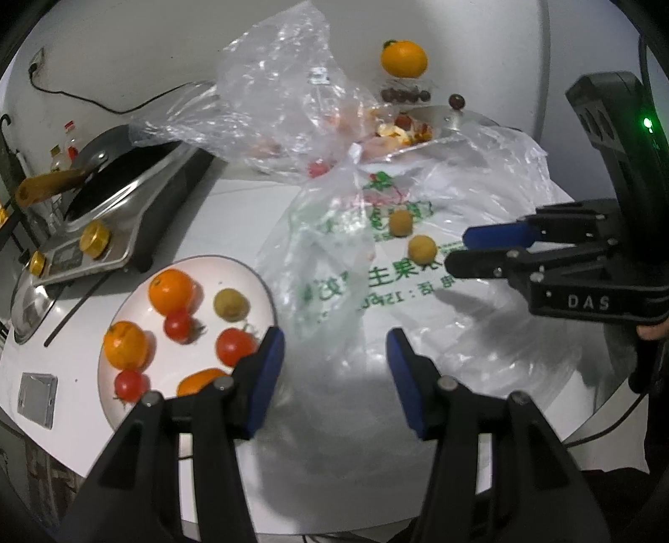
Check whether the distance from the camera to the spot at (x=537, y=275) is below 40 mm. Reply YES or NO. NO.
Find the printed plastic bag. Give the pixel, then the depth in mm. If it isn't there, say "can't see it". (x=356, y=292), 209 mm
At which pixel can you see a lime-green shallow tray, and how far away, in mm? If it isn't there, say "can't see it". can't see it
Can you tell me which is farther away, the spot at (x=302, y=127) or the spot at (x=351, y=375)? The spot at (x=302, y=127).
